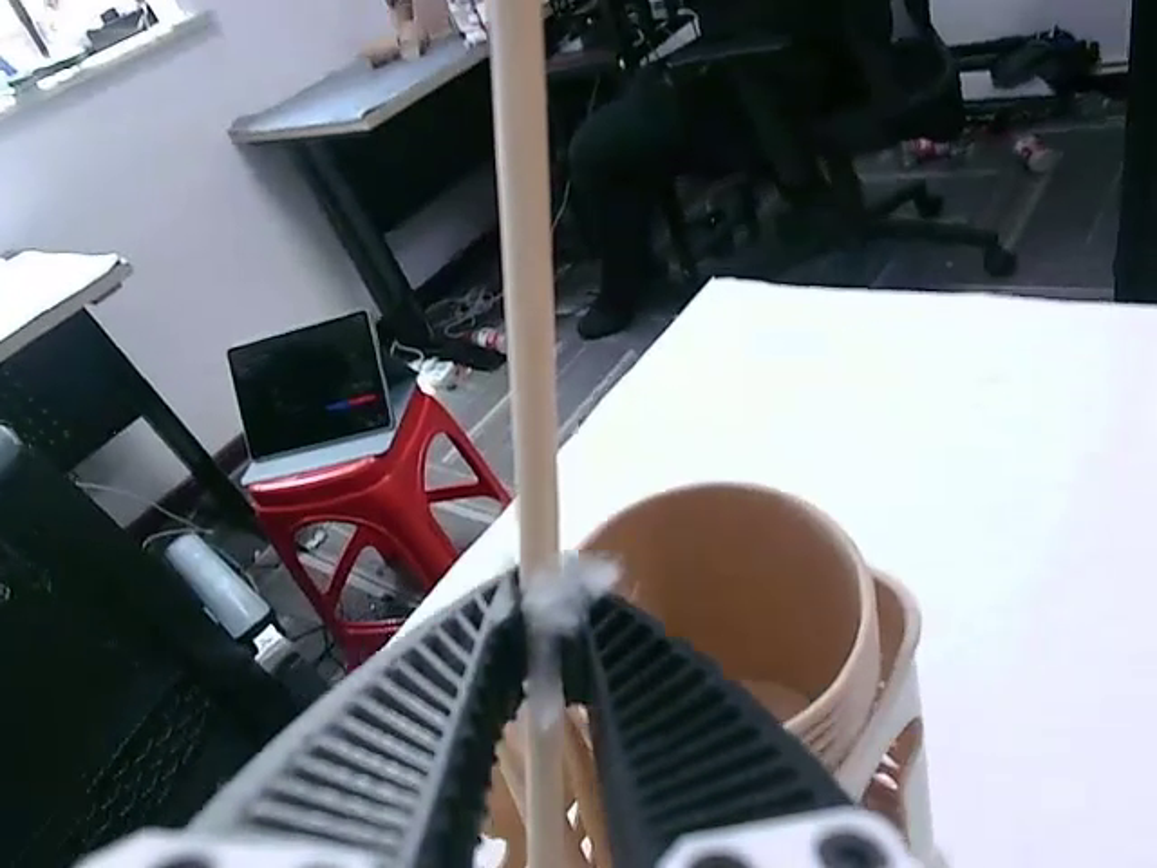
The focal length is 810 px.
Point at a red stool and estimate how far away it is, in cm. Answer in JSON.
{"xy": [380, 496], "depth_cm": 117.8}
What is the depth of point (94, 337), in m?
1.51
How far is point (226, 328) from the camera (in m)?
1.98
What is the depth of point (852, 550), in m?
0.19
